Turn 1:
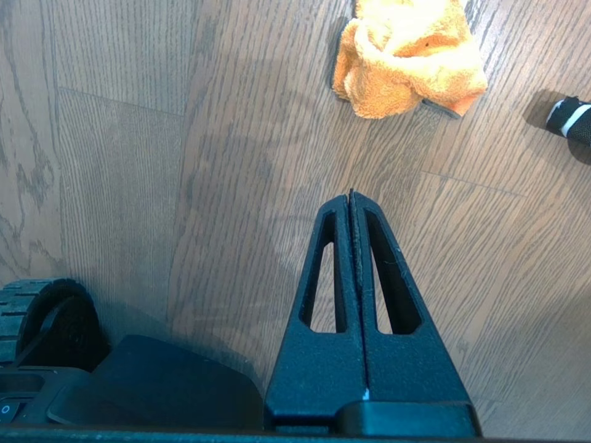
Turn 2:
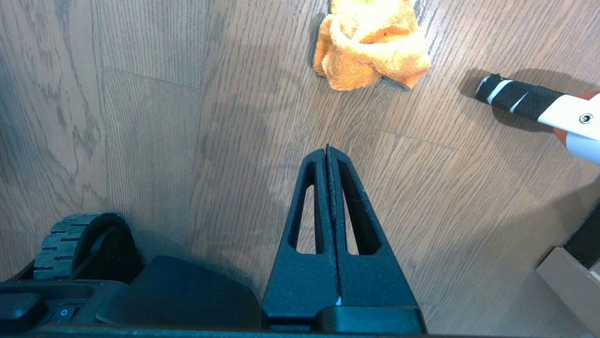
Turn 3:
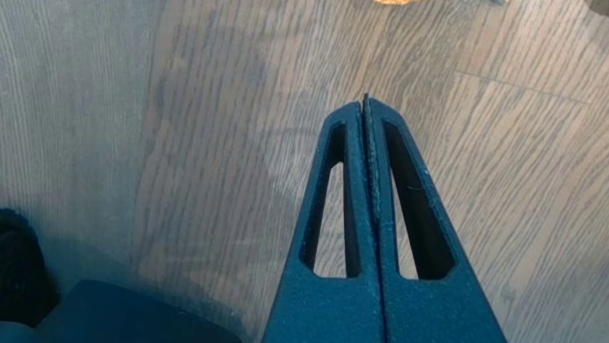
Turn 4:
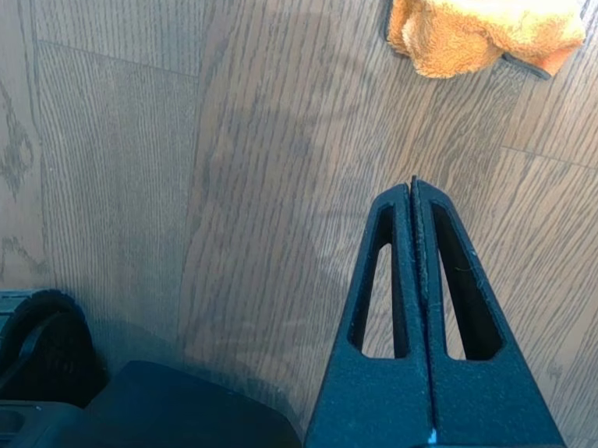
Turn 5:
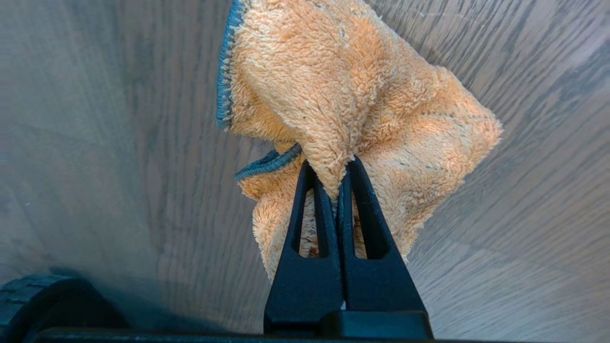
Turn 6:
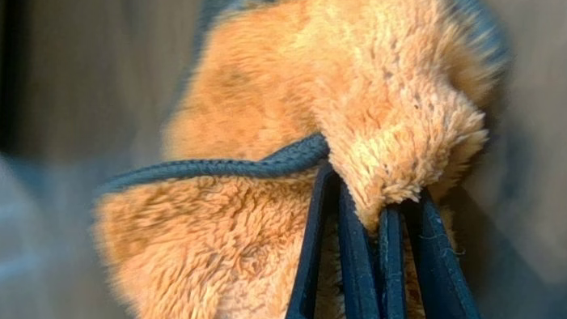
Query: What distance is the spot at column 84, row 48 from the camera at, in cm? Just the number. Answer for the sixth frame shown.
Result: 29.1
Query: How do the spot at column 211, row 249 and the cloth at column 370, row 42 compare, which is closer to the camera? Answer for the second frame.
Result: cloth at column 370, row 42
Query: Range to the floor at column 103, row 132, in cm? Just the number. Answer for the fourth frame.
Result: 45.9
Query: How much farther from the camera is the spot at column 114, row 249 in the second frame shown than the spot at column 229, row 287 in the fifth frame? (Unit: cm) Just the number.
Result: 10.7
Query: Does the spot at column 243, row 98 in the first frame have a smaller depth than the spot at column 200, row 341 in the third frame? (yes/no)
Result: yes
